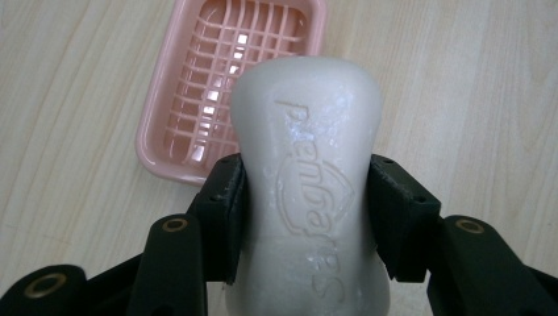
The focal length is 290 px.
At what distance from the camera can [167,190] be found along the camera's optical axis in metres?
0.175

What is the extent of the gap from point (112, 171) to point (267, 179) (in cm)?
14.7

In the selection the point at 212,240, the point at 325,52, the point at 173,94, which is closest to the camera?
the point at 212,240

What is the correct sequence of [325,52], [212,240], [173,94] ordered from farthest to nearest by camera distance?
[325,52], [173,94], [212,240]

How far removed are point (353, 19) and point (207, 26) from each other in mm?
93

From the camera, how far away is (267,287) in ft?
0.227

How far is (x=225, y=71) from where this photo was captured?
0.171 m

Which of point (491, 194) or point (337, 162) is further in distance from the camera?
point (491, 194)

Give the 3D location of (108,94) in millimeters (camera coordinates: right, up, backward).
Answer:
(-112, 42, -186)

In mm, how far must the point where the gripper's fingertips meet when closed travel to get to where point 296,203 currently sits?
43

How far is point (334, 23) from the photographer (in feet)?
0.607

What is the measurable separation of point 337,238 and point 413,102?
13.7 centimetres

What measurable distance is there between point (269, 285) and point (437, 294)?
0.039 meters

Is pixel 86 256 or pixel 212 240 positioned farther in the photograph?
pixel 86 256

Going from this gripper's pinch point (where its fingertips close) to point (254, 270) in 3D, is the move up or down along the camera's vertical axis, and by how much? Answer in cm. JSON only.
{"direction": "down", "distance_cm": 2.1}

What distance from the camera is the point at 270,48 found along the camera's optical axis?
6.78 inches

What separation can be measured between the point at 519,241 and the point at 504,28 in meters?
0.131

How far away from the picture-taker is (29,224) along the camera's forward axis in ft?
0.582

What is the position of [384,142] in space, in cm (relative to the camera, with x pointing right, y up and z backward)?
(6.4, 0.9, -17.3)

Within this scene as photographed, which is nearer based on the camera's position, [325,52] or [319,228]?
[319,228]

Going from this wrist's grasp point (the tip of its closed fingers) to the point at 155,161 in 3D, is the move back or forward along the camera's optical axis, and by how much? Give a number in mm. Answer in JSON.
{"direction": "forward", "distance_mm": 34}

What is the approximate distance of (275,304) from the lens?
6.9 cm

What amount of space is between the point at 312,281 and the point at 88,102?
190mm

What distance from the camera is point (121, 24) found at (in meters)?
0.192

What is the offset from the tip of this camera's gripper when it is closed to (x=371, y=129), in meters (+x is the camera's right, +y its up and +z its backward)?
(0.016, 0.015, 0.034)

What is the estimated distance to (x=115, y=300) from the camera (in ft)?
0.199

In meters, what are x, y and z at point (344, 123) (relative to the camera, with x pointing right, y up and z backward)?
(0.017, 0.009, -0.075)
